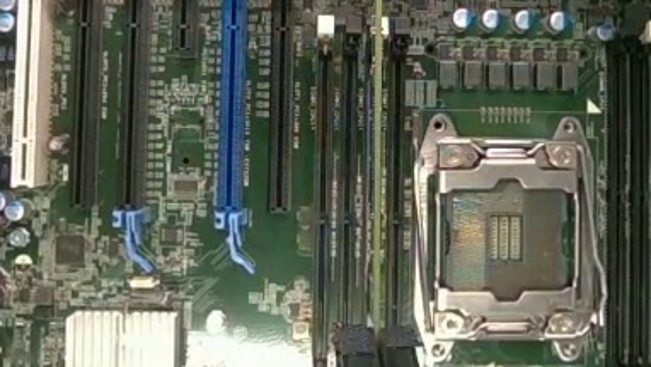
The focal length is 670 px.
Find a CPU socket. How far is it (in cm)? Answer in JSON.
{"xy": [508, 267], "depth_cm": 28.6}
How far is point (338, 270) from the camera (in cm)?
28.5
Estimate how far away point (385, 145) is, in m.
0.288
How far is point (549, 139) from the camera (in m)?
0.291
